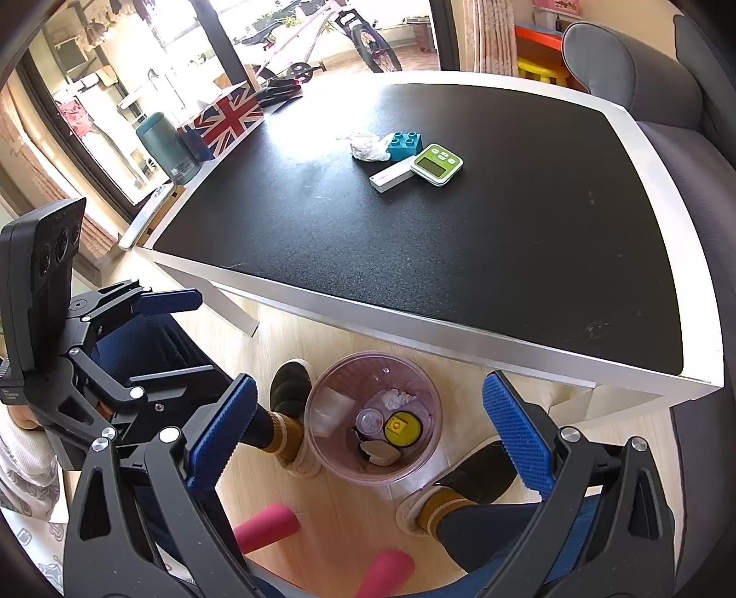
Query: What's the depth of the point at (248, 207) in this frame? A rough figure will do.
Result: Roughly 31 centimetres from the viewpoint.
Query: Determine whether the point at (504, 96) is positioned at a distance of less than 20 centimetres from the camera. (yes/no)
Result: no
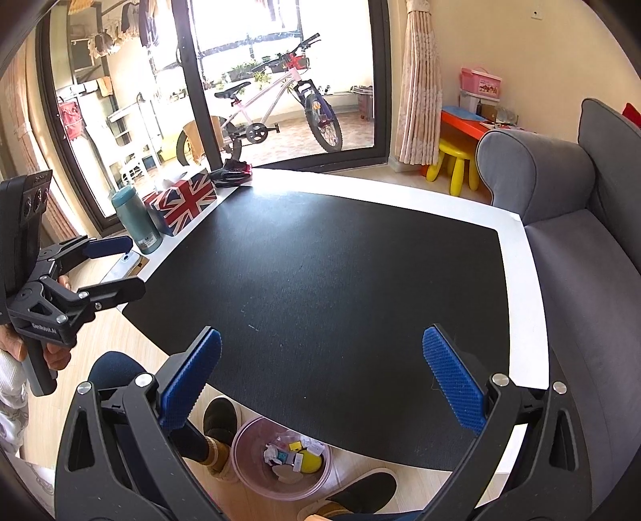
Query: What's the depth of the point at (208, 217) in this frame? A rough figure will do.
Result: Roughly 54 centimetres from the viewpoint.
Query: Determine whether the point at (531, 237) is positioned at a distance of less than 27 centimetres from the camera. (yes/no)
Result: no
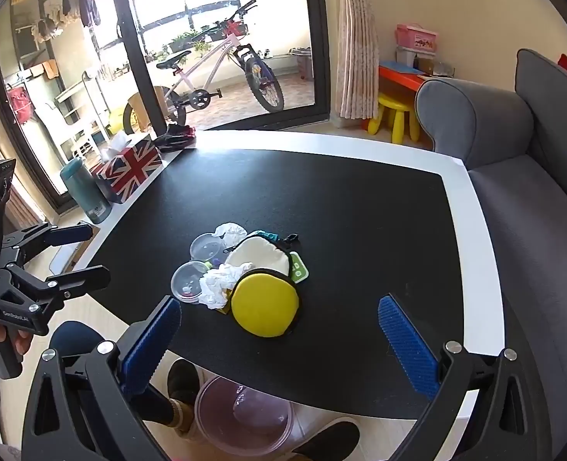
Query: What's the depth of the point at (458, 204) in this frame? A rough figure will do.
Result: Roughly 36 centimetres from the viewpoint.
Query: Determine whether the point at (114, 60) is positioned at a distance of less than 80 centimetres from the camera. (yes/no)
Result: no
